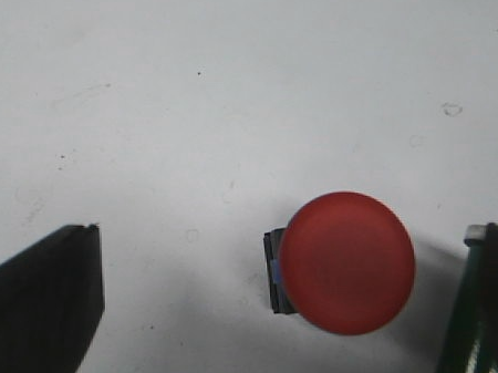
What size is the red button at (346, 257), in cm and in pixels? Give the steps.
Actual span ~ 3.9 cm
Opposite edges: (346, 192), (346, 333)
Apparent span = 333 - 192 = 141 px
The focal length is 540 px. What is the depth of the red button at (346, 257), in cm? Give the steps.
Depth = focal length * actual span / apparent span = 540 * 3.9 / 141 = 14.9 cm
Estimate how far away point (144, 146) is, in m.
0.23
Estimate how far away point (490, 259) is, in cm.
10.2
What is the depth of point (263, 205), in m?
0.23
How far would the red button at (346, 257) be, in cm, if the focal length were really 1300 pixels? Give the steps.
Depth = focal length * actual span / apparent span = 1300 * 3.9 / 141 = 36.0 cm
